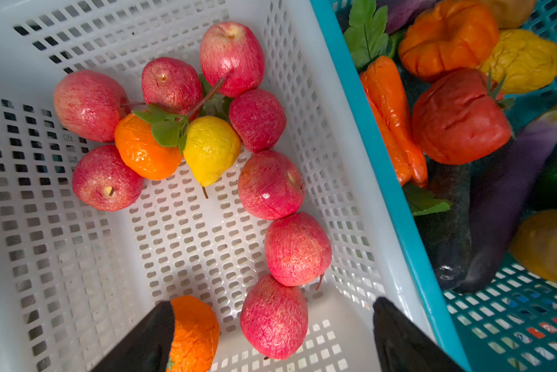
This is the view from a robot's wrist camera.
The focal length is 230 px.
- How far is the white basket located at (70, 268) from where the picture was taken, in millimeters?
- 195 mm.
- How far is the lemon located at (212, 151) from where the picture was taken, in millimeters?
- 207 mm.
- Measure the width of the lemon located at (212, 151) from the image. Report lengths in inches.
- 2.1 in.
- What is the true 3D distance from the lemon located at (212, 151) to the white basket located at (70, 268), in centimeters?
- 14.8 cm.
